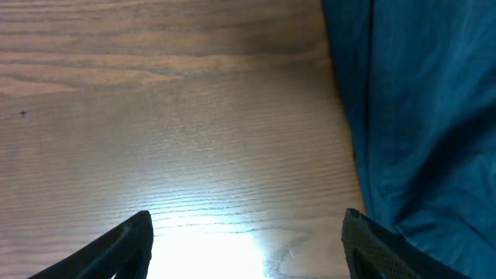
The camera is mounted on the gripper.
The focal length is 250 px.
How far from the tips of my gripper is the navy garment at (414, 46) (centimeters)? 26.8 centimetres
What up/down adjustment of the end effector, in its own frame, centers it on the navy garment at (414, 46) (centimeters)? up by 5.1 centimetres
